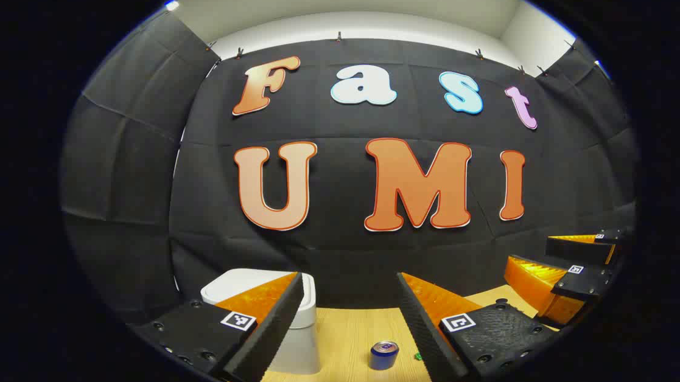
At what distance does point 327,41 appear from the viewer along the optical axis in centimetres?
66.8

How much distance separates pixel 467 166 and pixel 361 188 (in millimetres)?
385

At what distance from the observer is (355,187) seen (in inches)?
23.36

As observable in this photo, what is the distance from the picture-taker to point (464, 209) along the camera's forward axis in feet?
1.86

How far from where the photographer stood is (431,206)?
573 mm

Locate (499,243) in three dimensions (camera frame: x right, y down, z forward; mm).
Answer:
(641, 249, 566)

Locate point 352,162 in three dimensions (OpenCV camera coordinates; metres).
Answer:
(0.037, -0.099, 0.594)

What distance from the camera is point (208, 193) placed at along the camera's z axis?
65.0cm

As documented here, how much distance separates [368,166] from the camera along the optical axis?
58.9cm

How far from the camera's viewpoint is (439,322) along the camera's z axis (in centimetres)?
6.8

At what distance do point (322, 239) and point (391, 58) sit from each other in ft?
2.77

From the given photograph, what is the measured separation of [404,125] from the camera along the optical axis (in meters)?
0.59

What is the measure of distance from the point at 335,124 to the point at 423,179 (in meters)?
0.35

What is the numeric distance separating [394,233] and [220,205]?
25.67 inches

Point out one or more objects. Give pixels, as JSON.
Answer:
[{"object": "pop can", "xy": [384, 355]}, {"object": "white garbage bin", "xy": [301, 340]}]
